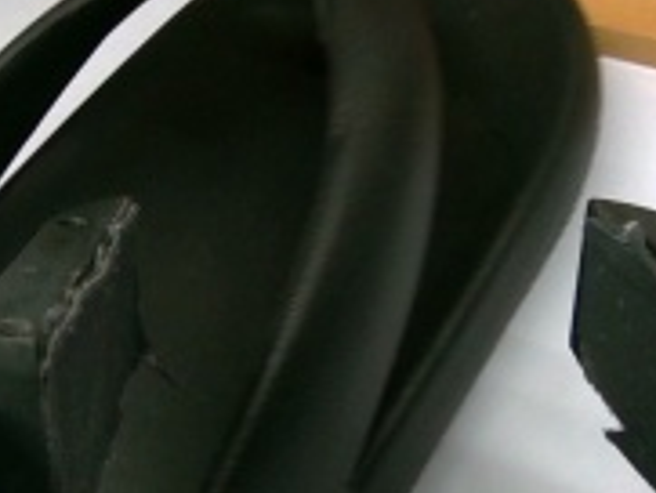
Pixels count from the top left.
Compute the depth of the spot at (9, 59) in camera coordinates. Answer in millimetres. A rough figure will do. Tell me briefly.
Around 151 mm.

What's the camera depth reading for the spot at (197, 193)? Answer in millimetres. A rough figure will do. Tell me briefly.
The spot at (197, 193) sits about 168 mm away.

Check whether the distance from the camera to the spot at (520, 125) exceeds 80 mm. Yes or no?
yes

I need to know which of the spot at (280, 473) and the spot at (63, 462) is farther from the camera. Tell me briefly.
That's the spot at (280, 473).

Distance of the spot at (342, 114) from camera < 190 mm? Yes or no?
yes

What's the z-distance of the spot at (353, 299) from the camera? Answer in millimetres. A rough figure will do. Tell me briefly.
That's 118 mm.

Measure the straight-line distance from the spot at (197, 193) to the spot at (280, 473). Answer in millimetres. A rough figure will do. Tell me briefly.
I get 76 mm.

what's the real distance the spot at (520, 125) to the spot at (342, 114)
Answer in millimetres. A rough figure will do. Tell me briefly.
62 mm

